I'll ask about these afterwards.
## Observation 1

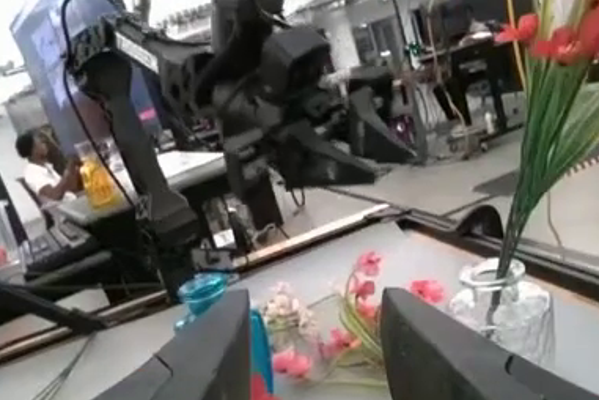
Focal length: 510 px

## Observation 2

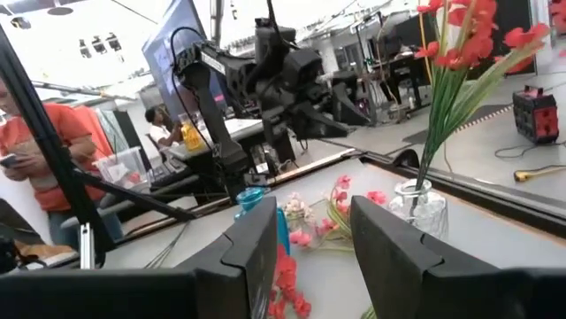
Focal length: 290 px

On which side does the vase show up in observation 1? Right.
